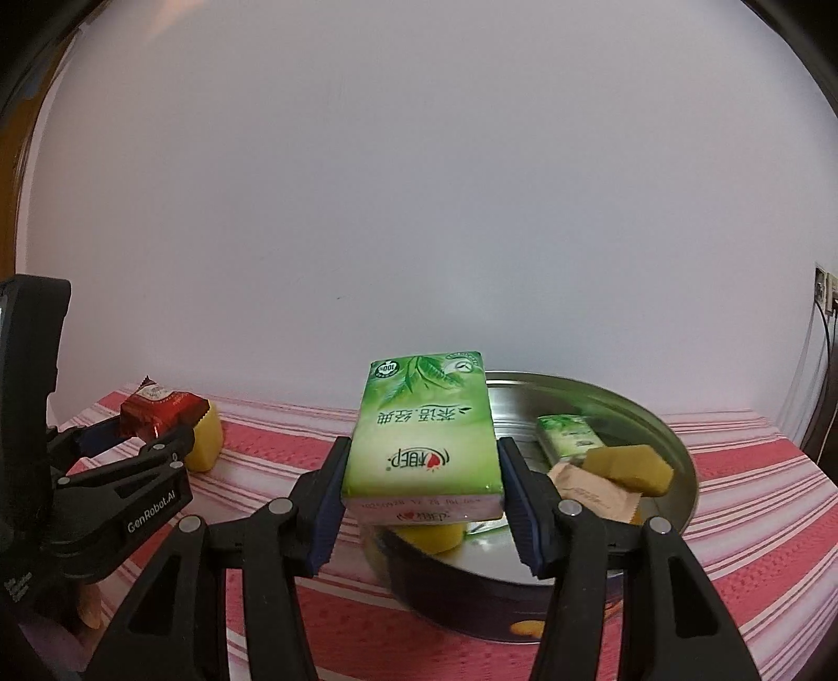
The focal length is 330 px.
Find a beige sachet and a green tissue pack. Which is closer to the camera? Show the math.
Beige sachet: pixel (592, 492), depth: about 18.7 cm
Green tissue pack: pixel (421, 440), depth: about 10.6 cm
Compare the depths: 10.6 < 18.7
Closer: green tissue pack
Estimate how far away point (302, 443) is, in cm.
33.1
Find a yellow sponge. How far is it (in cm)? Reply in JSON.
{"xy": [631, 467], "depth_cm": 18.5}
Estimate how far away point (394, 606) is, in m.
0.16
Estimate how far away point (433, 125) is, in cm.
27.5
